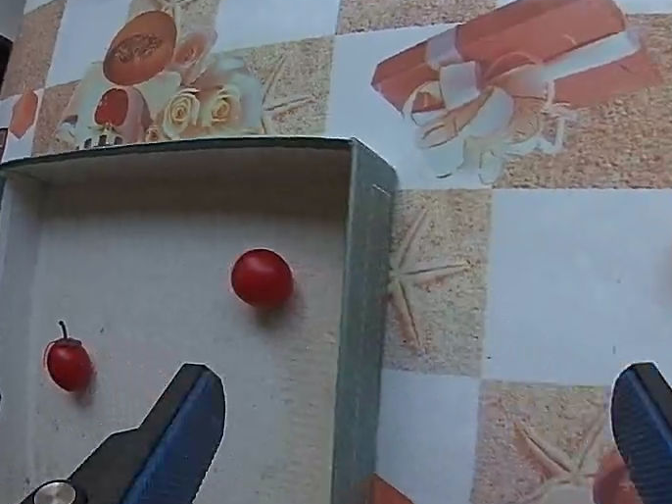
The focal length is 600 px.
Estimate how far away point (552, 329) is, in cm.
18.9
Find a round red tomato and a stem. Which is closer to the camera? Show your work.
Round red tomato: pixel (263, 277), depth: about 20.6 cm
Stem: pixel (64, 332), depth: about 25.2 cm
Comparison: 20.6 < 25.2
Closer to the camera: round red tomato
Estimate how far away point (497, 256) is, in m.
0.199
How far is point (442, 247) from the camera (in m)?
0.206
